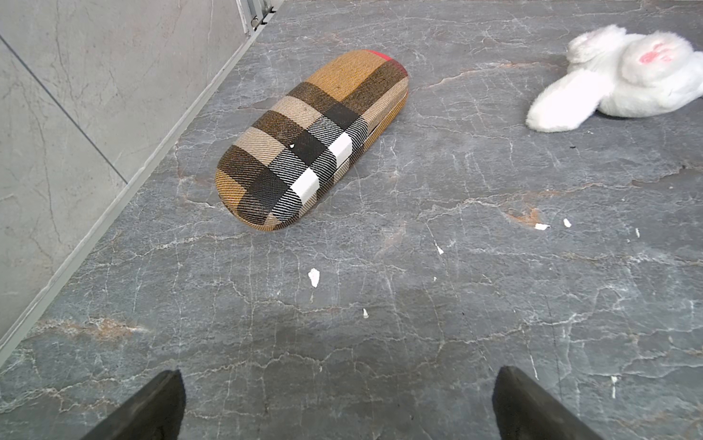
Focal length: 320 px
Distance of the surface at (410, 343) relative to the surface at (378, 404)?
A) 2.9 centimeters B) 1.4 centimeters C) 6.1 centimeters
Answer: A
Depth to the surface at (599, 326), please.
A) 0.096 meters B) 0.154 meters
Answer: B
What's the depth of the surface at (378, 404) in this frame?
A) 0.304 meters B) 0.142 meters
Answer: B
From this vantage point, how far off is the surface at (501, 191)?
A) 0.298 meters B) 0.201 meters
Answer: B
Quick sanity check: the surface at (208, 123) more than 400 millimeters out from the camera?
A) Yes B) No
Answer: B
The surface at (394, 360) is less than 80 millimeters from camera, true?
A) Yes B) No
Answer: B
